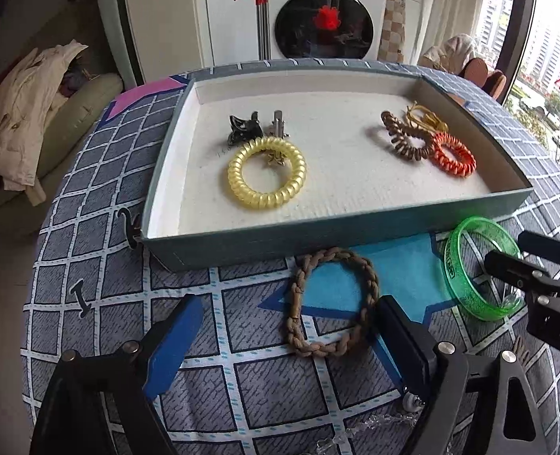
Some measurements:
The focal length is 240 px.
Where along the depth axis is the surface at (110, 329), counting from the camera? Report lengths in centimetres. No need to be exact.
The depth is 11 centimetres.

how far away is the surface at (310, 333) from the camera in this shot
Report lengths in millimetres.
I'd estimate 112 millimetres.

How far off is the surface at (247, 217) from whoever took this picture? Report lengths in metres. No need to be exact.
Approximately 0.15 metres.

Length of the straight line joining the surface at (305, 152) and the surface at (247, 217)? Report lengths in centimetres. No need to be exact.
About 7 centimetres, straight-line.

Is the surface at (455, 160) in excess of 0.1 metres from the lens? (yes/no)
yes

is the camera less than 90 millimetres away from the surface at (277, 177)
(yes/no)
no

